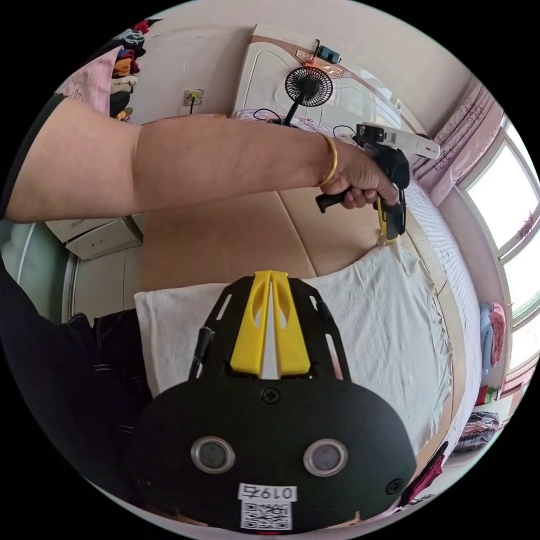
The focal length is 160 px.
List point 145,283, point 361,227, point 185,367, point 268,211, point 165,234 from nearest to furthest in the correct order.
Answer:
1. point 185,367
2. point 145,283
3. point 165,234
4. point 268,211
5. point 361,227

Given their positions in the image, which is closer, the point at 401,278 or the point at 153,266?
the point at 153,266

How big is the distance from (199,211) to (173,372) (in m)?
0.25

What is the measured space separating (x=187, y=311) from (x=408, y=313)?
440 mm

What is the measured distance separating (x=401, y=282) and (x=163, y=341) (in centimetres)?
48.3

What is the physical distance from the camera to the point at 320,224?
1.010 feet

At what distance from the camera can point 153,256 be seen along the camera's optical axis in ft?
0.68

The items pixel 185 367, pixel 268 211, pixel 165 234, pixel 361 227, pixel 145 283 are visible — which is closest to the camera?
pixel 185 367

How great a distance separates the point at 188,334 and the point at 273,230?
0.21m

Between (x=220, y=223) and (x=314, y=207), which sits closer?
(x=220, y=223)

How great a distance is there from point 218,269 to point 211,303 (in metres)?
0.05

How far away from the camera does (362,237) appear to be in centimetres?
33.7

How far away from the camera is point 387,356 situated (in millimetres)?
219

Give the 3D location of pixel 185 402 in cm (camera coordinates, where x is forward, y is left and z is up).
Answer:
(3.9, 2.9, -4.4)

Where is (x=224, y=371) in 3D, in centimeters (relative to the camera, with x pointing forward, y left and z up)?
(5.7, 1.9, -4.1)

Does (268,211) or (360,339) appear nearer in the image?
(360,339)

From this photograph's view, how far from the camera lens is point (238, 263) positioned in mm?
228

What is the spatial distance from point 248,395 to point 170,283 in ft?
0.68

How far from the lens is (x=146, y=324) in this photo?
0.567 ft

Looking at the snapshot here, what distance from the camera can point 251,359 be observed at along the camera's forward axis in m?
0.06

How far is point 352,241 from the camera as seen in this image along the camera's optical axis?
0.32 meters

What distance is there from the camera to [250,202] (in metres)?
0.28

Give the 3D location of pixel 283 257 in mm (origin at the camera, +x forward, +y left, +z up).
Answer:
(251, -22, 27)
